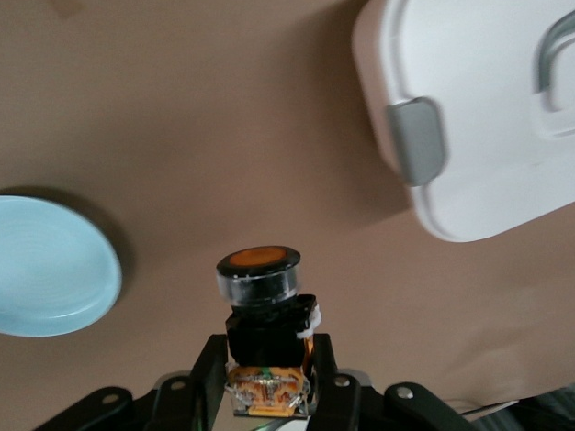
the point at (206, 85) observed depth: 36 cm
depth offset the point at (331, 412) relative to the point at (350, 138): -31 cm
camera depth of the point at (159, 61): 34 cm
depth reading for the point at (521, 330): 62 cm
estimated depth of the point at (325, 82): 38 cm
